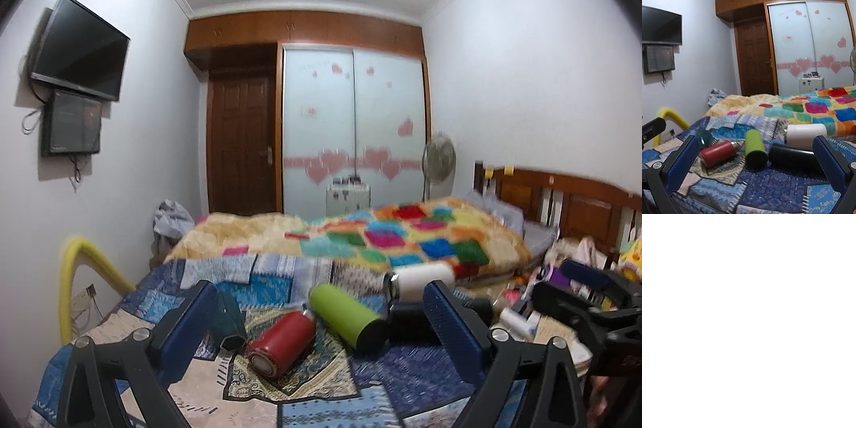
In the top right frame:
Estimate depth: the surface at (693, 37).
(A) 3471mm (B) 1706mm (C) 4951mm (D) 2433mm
B
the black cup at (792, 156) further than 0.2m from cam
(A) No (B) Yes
B
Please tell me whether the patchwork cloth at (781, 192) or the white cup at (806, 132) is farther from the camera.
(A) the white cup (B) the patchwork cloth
A
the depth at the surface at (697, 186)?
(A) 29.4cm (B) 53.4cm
A
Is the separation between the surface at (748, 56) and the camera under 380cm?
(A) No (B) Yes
B
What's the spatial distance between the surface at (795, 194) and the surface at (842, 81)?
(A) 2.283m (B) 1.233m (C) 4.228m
A
